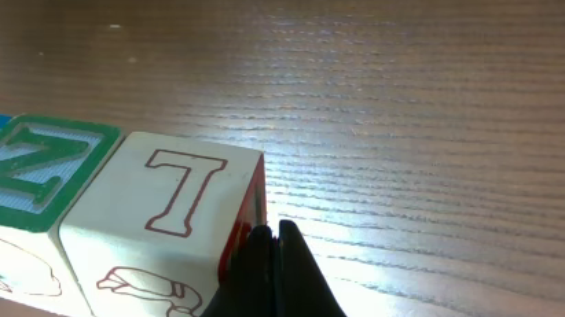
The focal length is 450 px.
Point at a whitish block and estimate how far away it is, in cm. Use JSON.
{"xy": [171, 207], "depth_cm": 8.0}
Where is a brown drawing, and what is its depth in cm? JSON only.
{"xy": [3, 264], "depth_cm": 8.8}
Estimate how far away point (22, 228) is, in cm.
7.8
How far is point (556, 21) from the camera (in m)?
0.171
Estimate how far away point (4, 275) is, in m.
0.091
